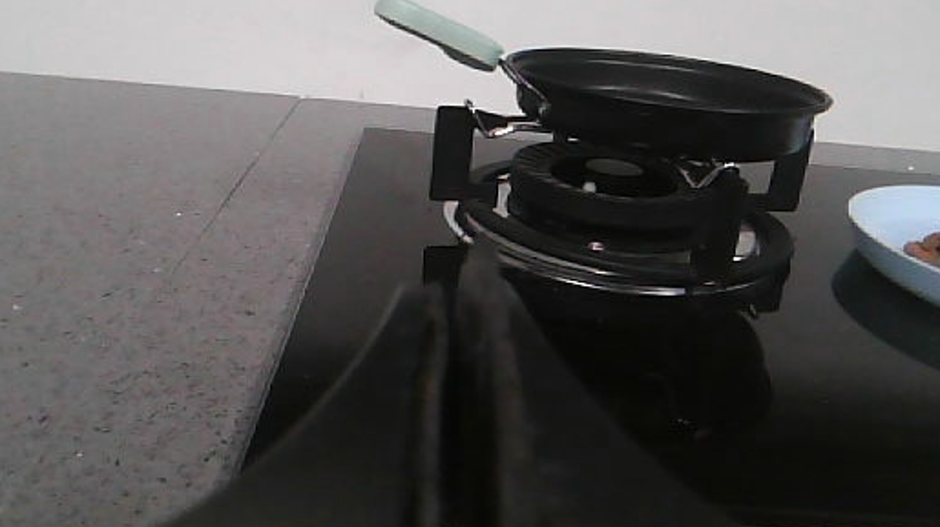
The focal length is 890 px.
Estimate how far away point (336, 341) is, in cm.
34.6
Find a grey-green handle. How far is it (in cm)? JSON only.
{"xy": [460, 41], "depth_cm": 40.0}
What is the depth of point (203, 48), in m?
0.732
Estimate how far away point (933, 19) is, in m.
0.735
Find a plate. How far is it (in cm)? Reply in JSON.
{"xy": [891, 214], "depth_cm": 51.1}
